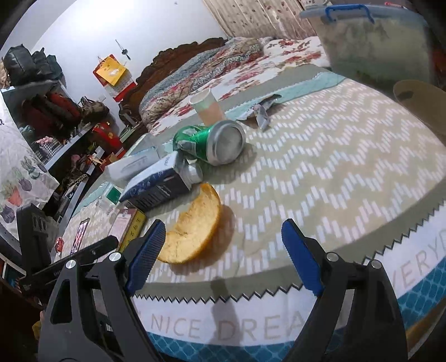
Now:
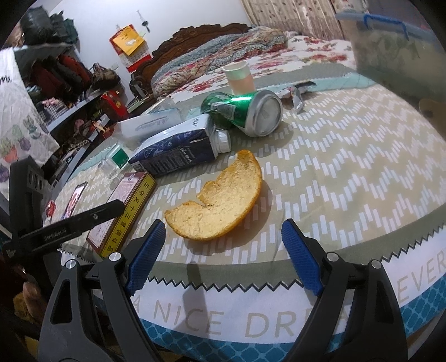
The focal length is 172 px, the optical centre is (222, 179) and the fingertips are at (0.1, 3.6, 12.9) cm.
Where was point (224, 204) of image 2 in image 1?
[196, 231]
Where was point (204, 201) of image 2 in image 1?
[179, 230]
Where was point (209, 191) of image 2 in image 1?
[183, 221]
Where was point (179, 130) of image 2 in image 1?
[154, 170]
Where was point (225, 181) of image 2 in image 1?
[195, 211]
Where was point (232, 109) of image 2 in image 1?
[193, 146]
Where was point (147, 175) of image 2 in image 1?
[138, 211]
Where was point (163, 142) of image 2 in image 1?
[143, 182]
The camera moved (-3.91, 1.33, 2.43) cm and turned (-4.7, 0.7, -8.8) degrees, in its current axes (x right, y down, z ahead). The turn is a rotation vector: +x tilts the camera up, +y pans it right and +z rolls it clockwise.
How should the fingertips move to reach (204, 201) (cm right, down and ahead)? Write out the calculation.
In image 1: (179, 230)
Lens distortion: small
Corrected for the turn = (179, 230) rotated by (4.7, -0.7, 8.8) degrees = (171, 208)
Disparity in x = 171 - 204 = -33 px
Pixels from centre = 171 - 222 = -51 px
Depth = (focal length · move right - pixels from centre · move ahead) / disparity = (172 · (-3.91) - (-51) · 2.43) / (-33) = (-672.52 - (-123.93)) / (-33) = -548.59 / (-33) = 16.6 cm
Right of the camera = (x - centre x) · depth / focal length = (204 - 222) · 16.6 / 172 = -1.7 cm
Down from the camera = (y - centre y) · depth / focal length = (201 - 179) · 16.6 / 172 = 2.1 cm
Offset = (right, down, depth) - fingertips = (-1.7, 2.1, 16.6) - (0.1, 3.6, 12.9) = (-1.8, -1.5, 3.7) cm
Between the fingers? no
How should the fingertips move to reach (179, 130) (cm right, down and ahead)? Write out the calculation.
In image 1: (154, 170)
Lens distortion: too large to triangulate
Depth ≈ 19.2 cm
Right of the camera ≈ -5.1 cm
Down from the camera ≈ -5.8 cm
Offset = (right, down, depth) - fingertips = (-5.1, -5.8, 19.2) - (0.1, 3.6, 12.9) = (-5.2, -9.4, 6.3) cm
Between the fingers? no
